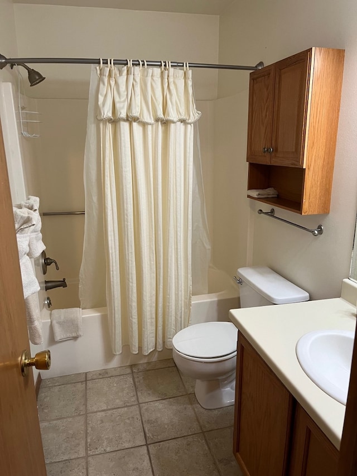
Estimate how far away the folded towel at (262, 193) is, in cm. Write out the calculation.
Edge pixels: (246, 194), (277, 192)
Real size ≈ 18.4 cm
Size in the image = sqrt((277 - 246)^2 + (194 - 192)^2) = 31 px
Focal length ≈ 360 px
Distance = focal length * real size / size in the image = 360 * 18.4 / 31 = 213.7 cm
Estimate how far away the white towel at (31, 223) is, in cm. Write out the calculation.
Edge pixels: (27, 197), (35, 258)
Real size ≈ 28.6 cm
Size in the image = sqrt((35 - 27)^2 + (258 - 197)^2) = 62 px
Distance = focal length * real size / size in the image = 360 * 28.6 / 62 = 166.1 cm
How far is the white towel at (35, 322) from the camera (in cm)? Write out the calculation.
Edge pixels: (31, 295), (36, 345)
Real size ≈ 23.1 cm
Size in the image = sqrt((36 - 31)^2 + (345 - 295)^2) = 50 px
Distance = focal length * real size / size in the image = 360 * 23.1 / 50 = 166.3 cm
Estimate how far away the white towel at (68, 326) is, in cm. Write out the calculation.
Edge pixels: (66, 308), (66, 340)
Real size ≈ 20.6 cm
Size in the image = 340 - 308 = 32 px
Distance = focal length * real size / size in the image = 360 * 20.6 / 32 = 231.8 cm
